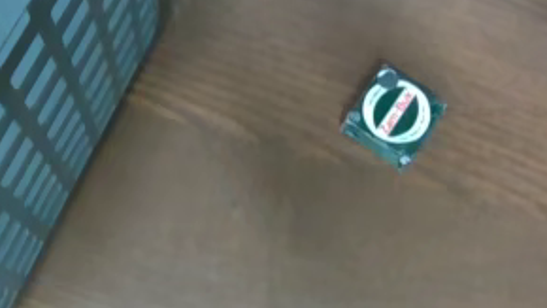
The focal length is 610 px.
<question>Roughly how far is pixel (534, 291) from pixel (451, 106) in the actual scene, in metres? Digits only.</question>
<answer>0.170</answer>
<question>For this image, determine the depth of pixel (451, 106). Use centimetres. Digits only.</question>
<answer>52.4</answer>
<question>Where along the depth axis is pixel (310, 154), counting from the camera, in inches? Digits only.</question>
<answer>19.8</answer>
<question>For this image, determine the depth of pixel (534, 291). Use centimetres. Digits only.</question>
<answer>47.4</answer>
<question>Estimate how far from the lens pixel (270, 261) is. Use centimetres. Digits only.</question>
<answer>47.2</answer>
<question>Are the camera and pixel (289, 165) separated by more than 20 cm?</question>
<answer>yep</answer>
